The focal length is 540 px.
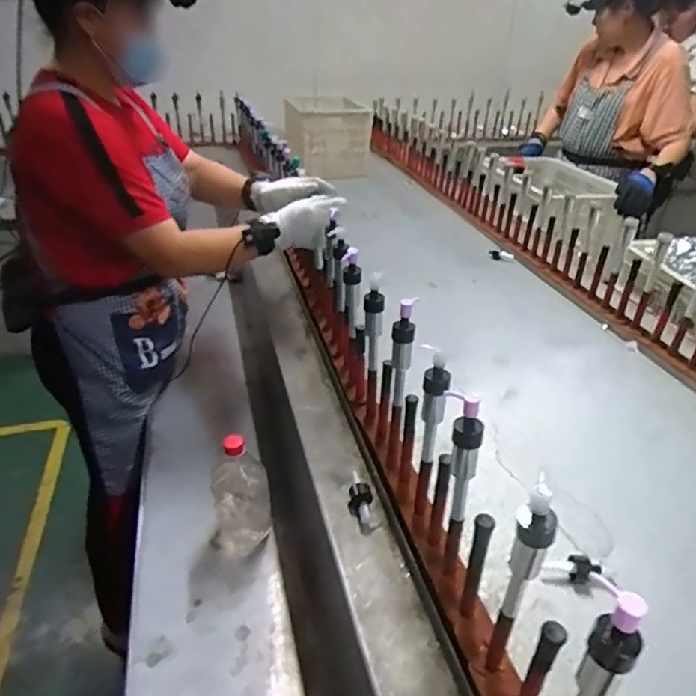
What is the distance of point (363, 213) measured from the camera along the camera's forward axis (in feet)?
5.629

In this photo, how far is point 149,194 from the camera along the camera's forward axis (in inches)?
34.35

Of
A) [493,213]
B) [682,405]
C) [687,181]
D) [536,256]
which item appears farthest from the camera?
[687,181]

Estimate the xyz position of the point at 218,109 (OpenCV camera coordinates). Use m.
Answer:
(-0.496, -0.911, 2.077)

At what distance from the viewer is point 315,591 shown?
0.790 m

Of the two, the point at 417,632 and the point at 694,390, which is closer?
the point at 417,632

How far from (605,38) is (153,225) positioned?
64.76 inches

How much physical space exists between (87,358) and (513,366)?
0.821 metres

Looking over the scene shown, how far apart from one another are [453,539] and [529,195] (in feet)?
3.604

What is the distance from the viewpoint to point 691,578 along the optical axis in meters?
0.695

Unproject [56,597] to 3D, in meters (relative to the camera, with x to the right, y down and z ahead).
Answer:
(-0.777, 0.665, 1.448)

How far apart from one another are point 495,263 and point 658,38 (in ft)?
3.182

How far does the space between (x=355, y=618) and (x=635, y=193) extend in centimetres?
151.2

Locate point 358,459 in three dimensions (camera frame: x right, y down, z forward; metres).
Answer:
(0.016, 0.166, 0.814)

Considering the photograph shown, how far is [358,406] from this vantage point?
876mm

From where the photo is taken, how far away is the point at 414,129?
82.03 inches

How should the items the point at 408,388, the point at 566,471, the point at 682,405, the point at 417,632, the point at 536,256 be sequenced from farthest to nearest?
1. the point at 536,256
2. the point at 682,405
3. the point at 566,471
4. the point at 408,388
5. the point at 417,632

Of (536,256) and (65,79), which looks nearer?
(65,79)

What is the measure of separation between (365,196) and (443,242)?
447 millimetres

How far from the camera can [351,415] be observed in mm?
885

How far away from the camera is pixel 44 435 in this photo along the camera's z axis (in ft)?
6.355

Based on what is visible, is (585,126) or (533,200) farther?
(585,126)

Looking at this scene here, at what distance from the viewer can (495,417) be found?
926 millimetres
